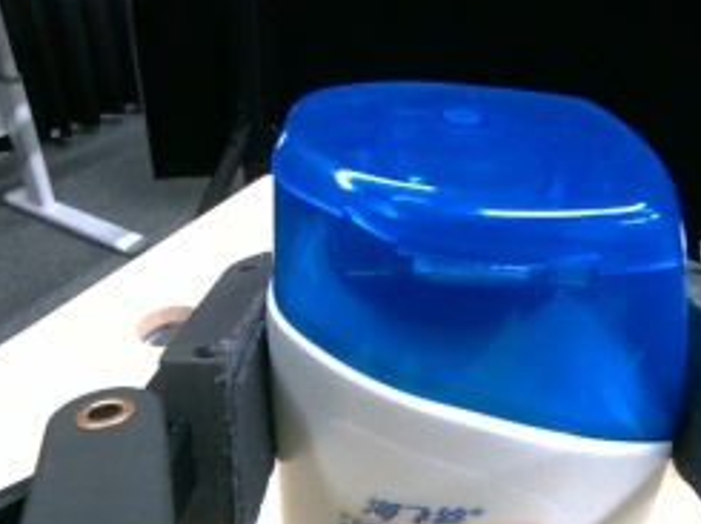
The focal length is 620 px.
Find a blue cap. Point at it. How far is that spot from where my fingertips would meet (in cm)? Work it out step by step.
Where the fingertips would meet: at (465, 287), depth: about 11.2 cm
Blue cap: at (482, 259), depth: about 6.5 cm
Forward = object depth - fingertip depth = 6.5 - 11.2 = -4.7 cm
Right of the fingertips: about -0.3 cm
Down from the fingertips: about -0.6 cm
Distance = sqrt(forward^2 + right^2 + down^2) = sqrt((-4.7)^2 + (-0.3)^2 + (-0.6)^2) = 4.7 cm
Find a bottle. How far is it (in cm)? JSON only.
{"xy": [479, 302], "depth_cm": 6.6}
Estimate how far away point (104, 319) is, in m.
0.46
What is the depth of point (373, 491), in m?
0.08
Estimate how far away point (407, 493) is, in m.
0.07
